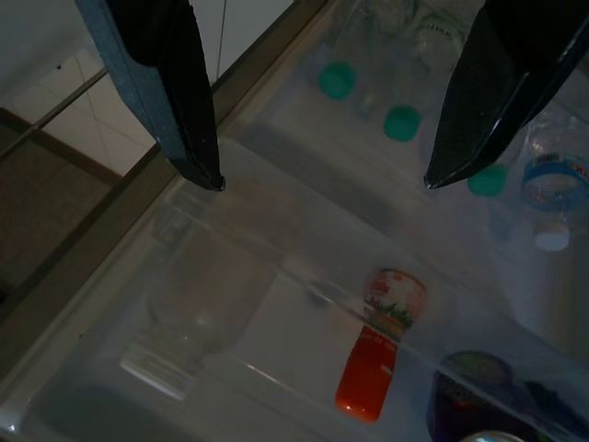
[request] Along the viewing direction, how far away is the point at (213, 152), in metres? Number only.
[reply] 0.10
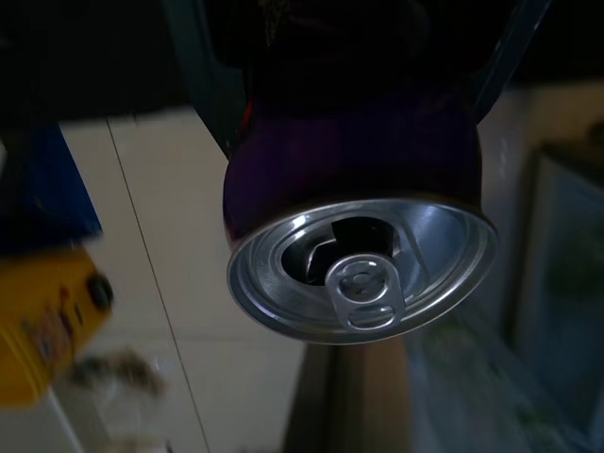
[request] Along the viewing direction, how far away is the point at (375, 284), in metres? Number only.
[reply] 0.07
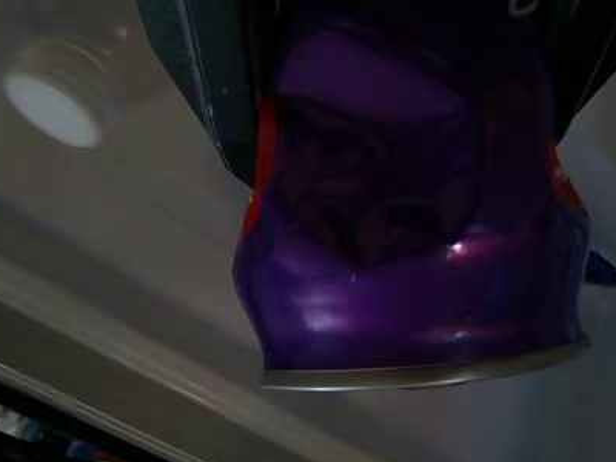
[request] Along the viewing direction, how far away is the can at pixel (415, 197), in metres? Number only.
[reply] 0.07
